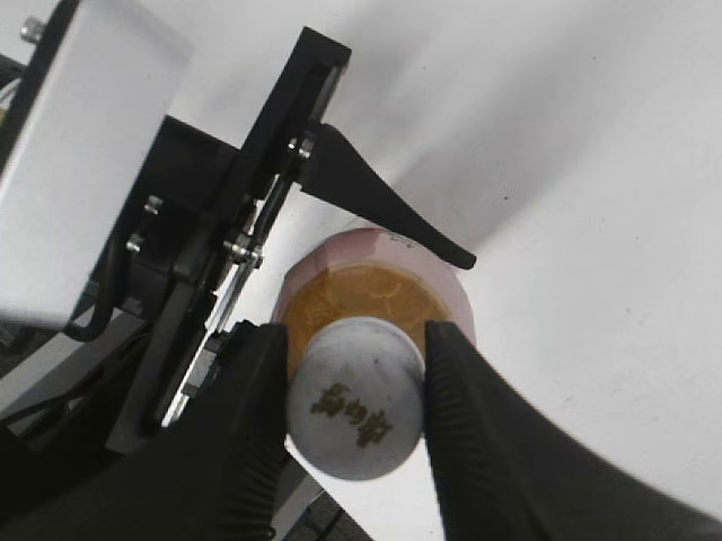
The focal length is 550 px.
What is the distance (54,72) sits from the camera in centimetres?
10.1

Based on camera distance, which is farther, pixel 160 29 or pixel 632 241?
pixel 632 241

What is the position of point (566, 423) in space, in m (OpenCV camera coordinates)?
(0.120, 0.102, 0.330)

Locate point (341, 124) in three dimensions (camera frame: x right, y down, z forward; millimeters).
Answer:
(-13, -74, 324)

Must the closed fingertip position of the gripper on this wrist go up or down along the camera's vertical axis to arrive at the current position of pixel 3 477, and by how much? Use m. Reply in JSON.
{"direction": "down", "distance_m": 0.190}

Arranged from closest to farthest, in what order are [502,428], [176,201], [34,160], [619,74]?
[502,428]
[34,160]
[176,201]
[619,74]

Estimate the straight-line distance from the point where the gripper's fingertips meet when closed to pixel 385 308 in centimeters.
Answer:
2.6

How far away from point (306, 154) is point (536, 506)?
138mm

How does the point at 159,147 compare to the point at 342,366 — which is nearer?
the point at 342,366

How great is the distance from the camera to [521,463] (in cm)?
6.9

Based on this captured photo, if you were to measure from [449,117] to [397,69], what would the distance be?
4.0 centimetres

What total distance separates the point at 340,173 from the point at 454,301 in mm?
57

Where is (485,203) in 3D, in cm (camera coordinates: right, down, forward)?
(7.0, -2.7, 31.9)

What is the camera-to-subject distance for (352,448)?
0.108 metres

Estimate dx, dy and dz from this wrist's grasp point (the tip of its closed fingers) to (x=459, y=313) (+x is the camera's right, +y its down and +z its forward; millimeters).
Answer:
(28, -8, 35)

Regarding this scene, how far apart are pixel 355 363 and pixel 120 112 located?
0.066 metres

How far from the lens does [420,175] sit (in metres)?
0.322

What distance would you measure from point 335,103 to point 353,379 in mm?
243

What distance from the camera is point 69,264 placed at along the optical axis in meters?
0.108

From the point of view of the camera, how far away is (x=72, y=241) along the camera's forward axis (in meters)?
0.107

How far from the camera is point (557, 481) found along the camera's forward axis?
0.215 ft

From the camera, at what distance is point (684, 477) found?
324mm

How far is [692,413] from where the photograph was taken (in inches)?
12.56

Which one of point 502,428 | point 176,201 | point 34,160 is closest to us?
point 502,428

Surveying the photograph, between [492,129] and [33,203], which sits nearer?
[33,203]

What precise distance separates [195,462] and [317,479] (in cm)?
30.9

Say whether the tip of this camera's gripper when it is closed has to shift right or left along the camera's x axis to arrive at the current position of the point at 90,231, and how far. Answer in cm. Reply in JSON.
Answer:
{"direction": "left", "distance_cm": 5.2}
